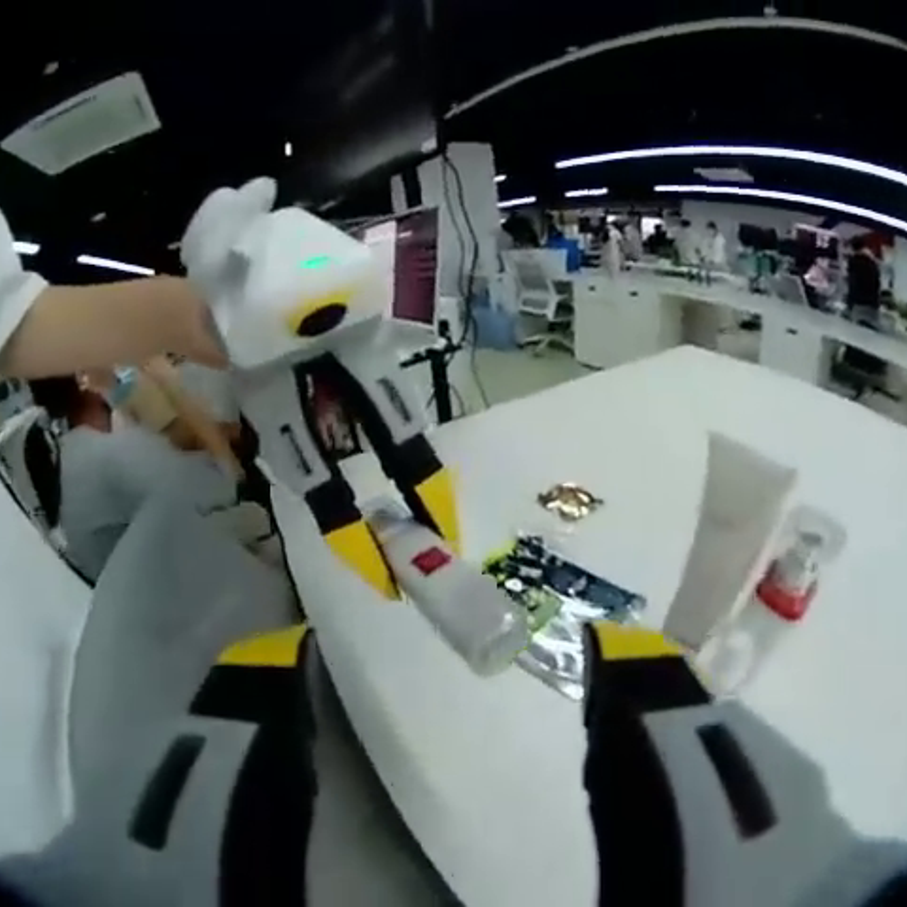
the small bottle @ [471, 613] width (cm) = 2.9
